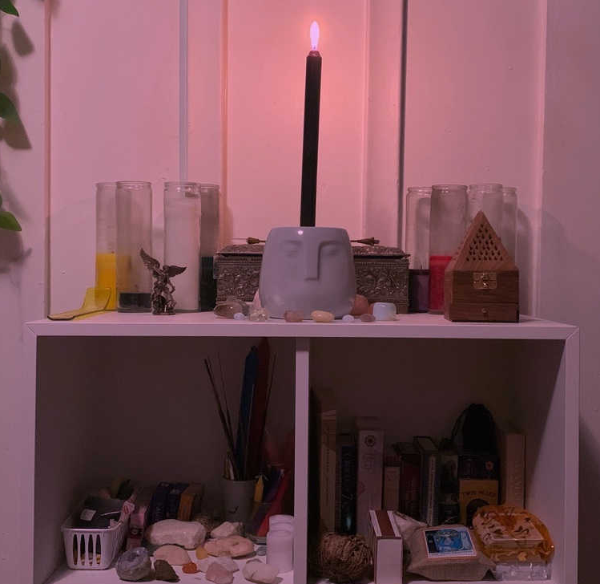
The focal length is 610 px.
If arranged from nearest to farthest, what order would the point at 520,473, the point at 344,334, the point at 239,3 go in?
the point at 344,334 → the point at 520,473 → the point at 239,3

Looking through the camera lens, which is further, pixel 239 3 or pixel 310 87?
pixel 239 3

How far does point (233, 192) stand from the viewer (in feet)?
3.57

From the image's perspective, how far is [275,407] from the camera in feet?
3.48

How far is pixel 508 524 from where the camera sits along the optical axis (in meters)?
0.84

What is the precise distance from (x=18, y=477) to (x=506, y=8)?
1.17 metres

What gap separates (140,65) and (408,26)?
0.48 metres

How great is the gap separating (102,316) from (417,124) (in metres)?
0.62

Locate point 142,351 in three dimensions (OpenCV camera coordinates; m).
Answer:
(-0.28, 0.10, 1.07)

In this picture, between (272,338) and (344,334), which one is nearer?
(344,334)

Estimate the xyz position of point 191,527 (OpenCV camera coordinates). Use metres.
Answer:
(-0.16, 0.35, 0.91)

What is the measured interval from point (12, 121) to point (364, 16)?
637 mm

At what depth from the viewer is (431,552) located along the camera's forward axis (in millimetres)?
813

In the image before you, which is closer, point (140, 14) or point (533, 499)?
point (533, 499)

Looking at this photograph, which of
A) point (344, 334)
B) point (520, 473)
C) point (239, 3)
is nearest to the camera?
point (344, 334)

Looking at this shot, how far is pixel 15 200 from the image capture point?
1046 millimetres

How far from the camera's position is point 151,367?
3.52 feet

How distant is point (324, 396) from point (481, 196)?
1.37 feet

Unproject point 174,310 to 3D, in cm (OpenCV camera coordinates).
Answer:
(-19, 3, 93)

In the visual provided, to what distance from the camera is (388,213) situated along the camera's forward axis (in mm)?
1068

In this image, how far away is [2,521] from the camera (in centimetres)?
106

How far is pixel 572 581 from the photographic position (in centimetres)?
77

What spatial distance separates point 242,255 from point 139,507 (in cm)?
41
